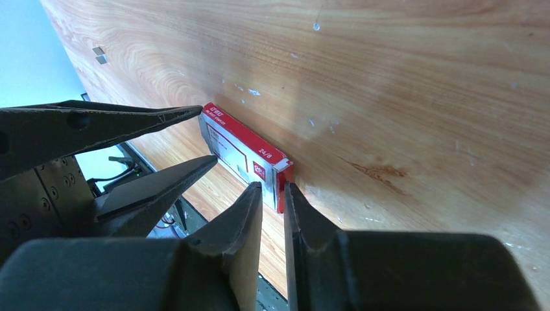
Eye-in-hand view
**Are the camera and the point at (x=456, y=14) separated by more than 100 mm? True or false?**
False.

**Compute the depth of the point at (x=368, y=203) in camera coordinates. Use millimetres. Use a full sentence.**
Along the camera's viewing axis, the point at (x=368, y=203) is 122 mm out.

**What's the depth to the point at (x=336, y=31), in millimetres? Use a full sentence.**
The depth of the point at (x=336, y=31) is 93 mm.

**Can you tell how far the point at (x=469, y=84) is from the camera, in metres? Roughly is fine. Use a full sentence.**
The point at (x=469, y=84) lies at roughly 0.07 m from the camera.

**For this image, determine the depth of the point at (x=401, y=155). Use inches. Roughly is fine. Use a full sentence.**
From where the picture was taken, the point at (x=401, y=155) is about 4 in away.

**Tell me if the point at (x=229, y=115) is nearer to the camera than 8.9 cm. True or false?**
False.

